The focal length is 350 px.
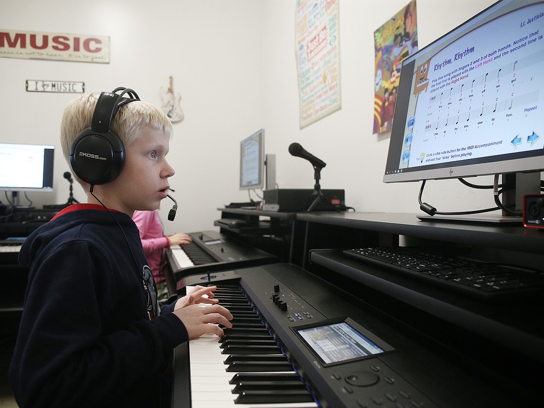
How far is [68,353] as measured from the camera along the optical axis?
1.86 ft

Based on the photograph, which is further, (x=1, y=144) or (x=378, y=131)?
(x=1, y=144)

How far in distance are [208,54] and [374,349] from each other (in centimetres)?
288

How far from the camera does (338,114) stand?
5.81 ft

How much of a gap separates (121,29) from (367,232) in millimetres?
2702

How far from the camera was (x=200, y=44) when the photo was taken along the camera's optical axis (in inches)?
115

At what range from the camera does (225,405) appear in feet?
1.69

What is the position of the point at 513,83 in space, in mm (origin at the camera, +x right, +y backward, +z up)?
(427, -623, 213)

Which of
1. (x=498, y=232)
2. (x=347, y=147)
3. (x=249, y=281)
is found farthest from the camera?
(x=347, y=147)

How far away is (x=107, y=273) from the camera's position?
2.16ft

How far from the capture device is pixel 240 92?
118 inches

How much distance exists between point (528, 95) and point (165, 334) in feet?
2.59

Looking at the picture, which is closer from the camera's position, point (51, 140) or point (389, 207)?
point (389, 207)

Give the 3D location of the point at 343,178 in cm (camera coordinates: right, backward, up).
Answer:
(35, -171, 13)

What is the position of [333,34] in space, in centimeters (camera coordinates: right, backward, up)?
(32, -180, 87)

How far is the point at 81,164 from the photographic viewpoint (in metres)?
0.72

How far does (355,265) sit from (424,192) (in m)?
0.63

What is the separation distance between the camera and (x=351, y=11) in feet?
5.39

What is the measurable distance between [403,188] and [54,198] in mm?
2590

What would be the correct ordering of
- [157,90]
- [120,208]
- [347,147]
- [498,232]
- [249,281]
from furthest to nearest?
1. [157,90]
2. [347,147]
3. [249,281]
4. [120,208]
5. [498,232]

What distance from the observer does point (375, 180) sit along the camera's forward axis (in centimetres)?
147

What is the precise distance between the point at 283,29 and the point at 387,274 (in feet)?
7.67

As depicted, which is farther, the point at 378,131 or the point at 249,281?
the point at 378,131
